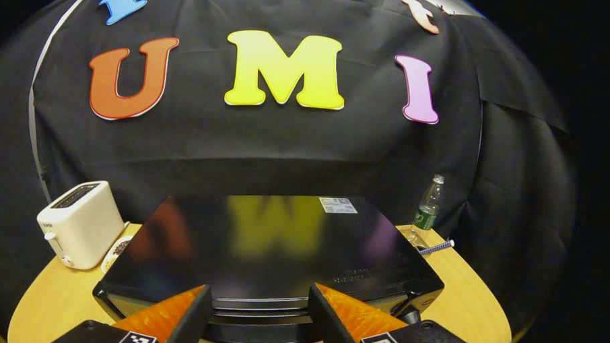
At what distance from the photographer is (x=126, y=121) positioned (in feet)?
1.40

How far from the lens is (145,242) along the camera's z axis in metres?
0.15

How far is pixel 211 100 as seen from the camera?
1.625ft

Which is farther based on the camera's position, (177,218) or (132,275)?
(177,218)

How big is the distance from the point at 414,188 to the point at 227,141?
0.61 m

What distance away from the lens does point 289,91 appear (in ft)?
1.76

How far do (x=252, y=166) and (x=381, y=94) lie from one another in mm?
451

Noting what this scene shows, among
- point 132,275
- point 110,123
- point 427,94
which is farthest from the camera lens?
point 427,94

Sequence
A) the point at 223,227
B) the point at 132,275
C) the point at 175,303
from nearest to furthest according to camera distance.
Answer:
the point at 175,303 → the point at 132,275 → the point at 223,227

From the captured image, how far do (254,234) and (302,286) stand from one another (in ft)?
0.26

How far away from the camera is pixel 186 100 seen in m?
0.47

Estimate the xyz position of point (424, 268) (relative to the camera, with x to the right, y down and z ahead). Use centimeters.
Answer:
(12.1, 9.7, 16.4)

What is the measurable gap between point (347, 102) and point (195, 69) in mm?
422

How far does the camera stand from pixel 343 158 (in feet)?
1.97

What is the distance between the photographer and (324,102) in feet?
1.83

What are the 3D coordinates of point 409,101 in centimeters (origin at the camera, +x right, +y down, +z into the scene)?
(33.6, -26.1, 59.8)

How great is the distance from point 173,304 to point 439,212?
0.92 meters

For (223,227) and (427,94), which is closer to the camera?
(223,227)

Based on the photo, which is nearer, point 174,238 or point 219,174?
point 174,238

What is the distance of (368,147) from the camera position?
0.61 metres

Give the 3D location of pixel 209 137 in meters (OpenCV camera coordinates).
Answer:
(-0.239, -0.108, 0.510)

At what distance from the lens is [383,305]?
0.427ft
